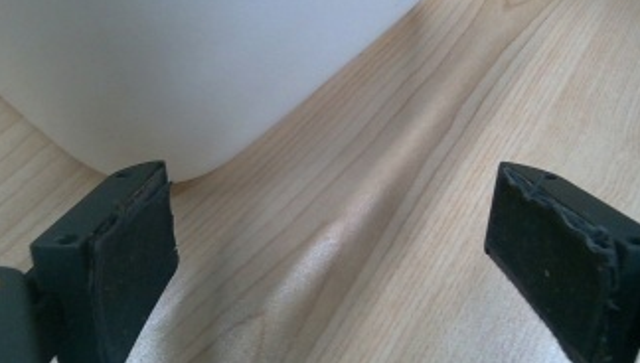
The distance of the surface at x=433, y=72 from the surface at x=12, y=231 is about 15.5 cm.
The distance of the surface at x=382, y=172 from the surface at x=58, y=24 is about 10.0 cm.
The distance of the surface at x=512, y=148 from the surface at x=251, y=287 is about 10.6 cm.
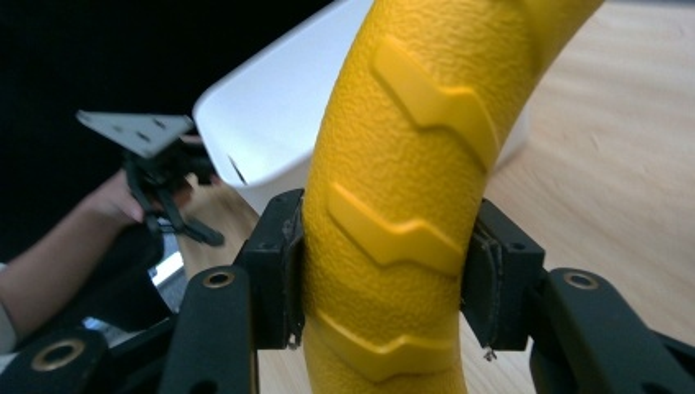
The distance of the surface at x=436, y=202 from the surface at x=228, y=256 is about 36.8 cm.
The distance of the surface at x=233, y=66 from the surface at x=223, y=230 is about 106.7 cm.
The distance of the surface at x=397, y=299 from the surface at x=104, y=102 is about 138.0 cm.
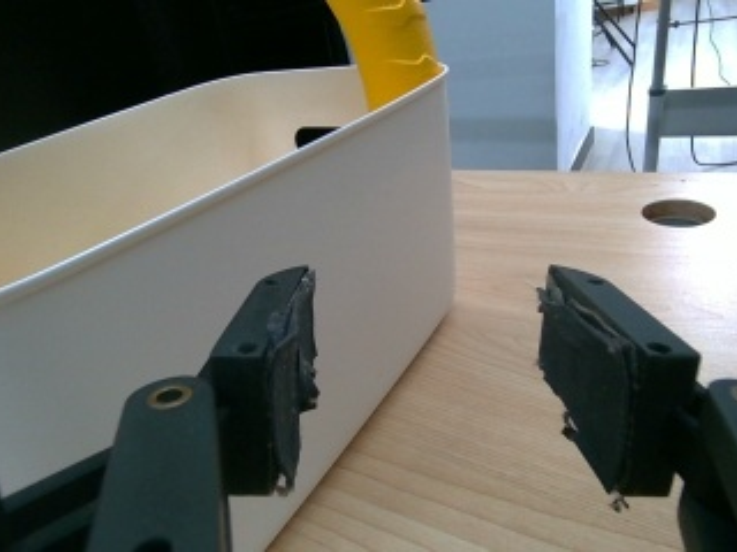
The distance of the surface at x=335, y=438 from the surface at x=383, y=465 is about 2.6 cm.
The distance of the surface at x=399, y=226 from the surface at x=5, y=104 is about 124.3 cm.
The distance of the surface at x=187, y=127 from the surface at x=217, y=148 is about 2.4 cm.
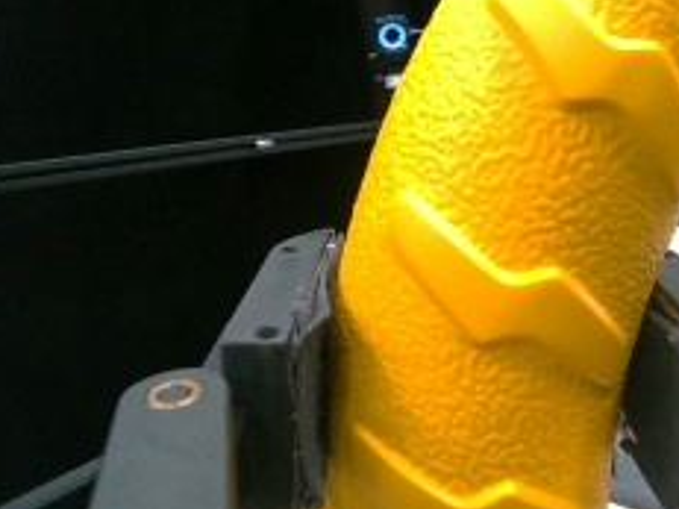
The distance of the surface at x=298, y=225 from the surface at x=110, y=398 is about 49.5 cm.
The distance of the surface at x=51, y=107 from the surface at x=474, y=398 is about 114.0 cm.
The distance of the surface at x=471, y=330 from the surface at x=583, y=422 is about 1.8 cm.
